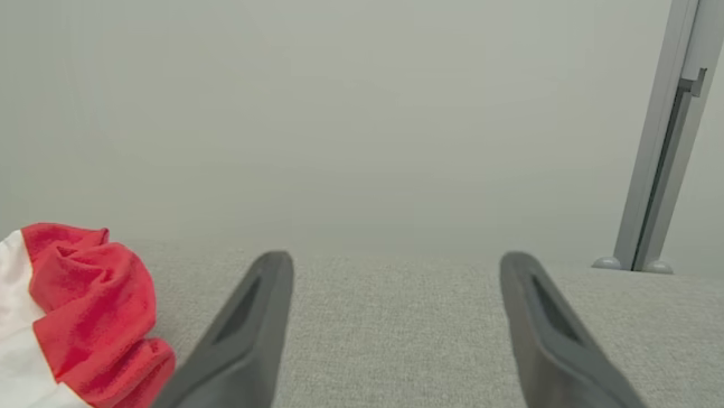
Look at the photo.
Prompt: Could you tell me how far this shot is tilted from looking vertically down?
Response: roughly 70°

